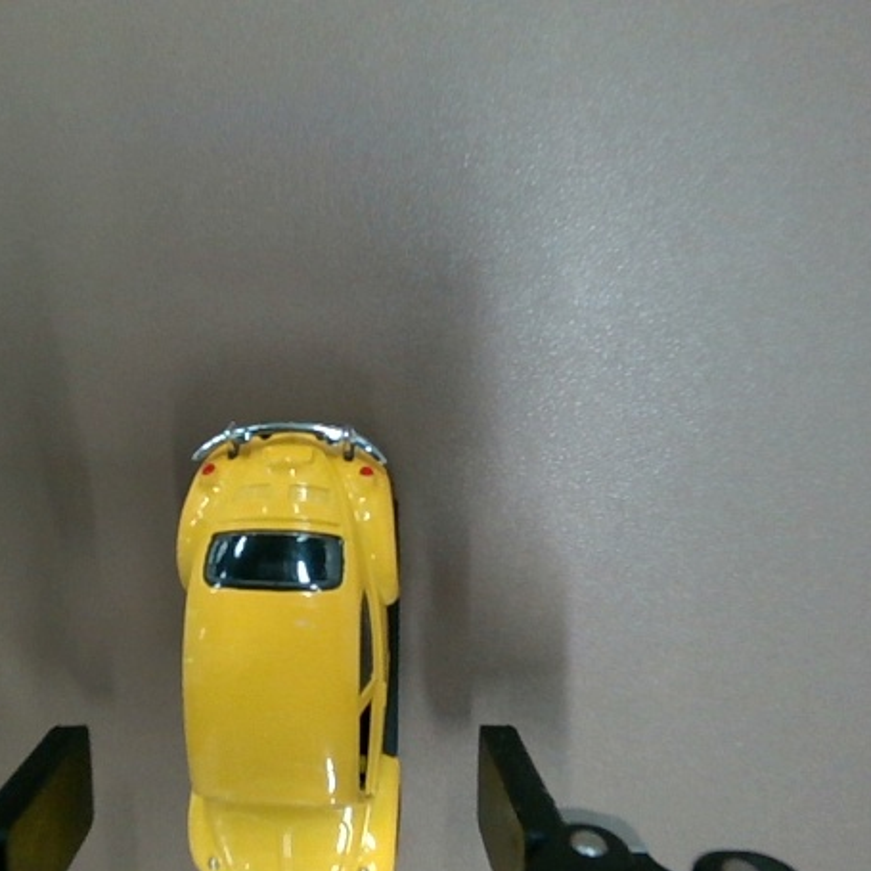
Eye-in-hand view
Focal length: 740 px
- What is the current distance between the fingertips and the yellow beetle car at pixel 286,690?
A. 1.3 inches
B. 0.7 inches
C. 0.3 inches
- A. 1.3 inches
